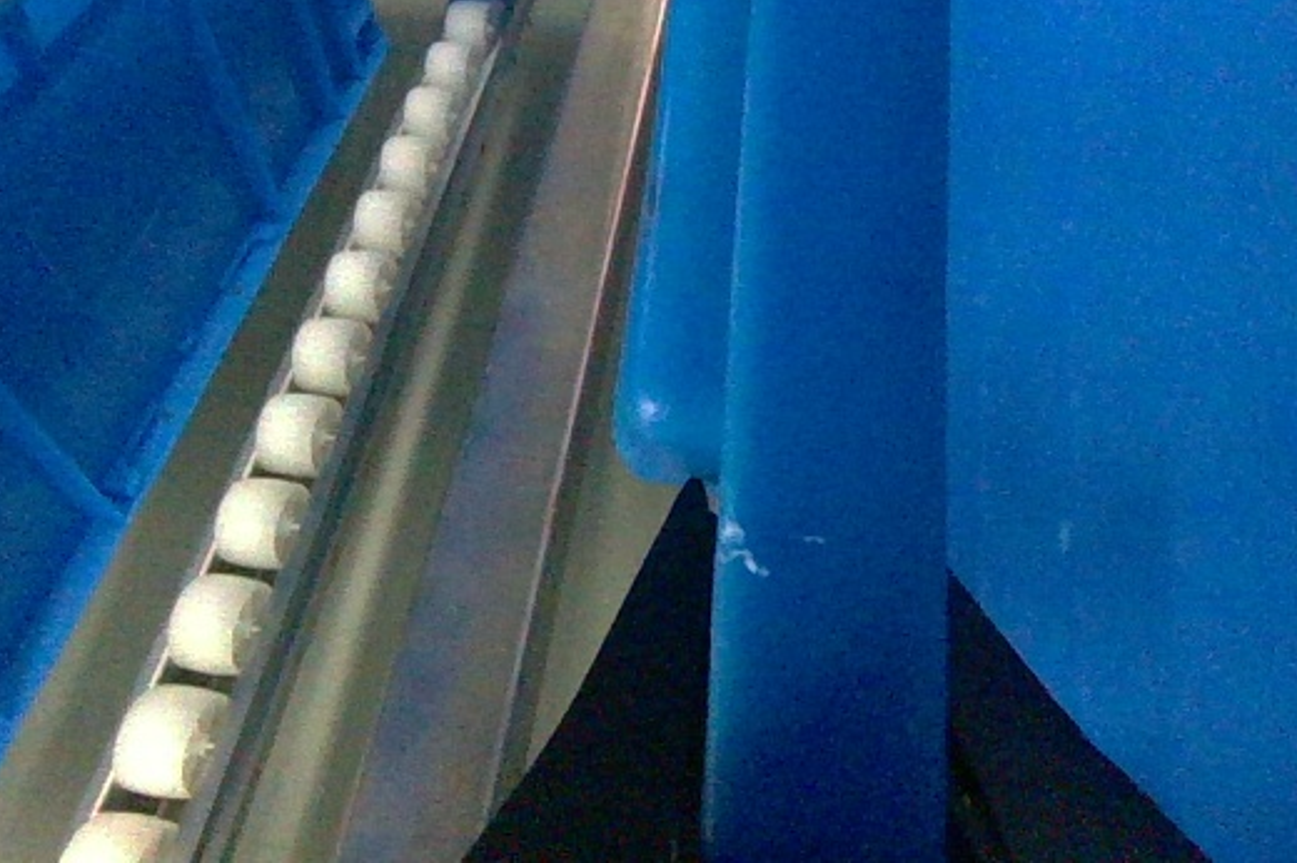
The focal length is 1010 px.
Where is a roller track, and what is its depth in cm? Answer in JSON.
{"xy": [335, 352], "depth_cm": 38.2}
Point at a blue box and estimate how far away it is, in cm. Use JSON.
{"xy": [88, 115], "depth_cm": 29.9}
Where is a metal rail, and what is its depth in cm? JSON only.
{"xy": [587, 293], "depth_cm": 35.3}
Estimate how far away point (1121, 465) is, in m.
0.226
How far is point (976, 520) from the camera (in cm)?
21.9
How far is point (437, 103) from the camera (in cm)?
48.2
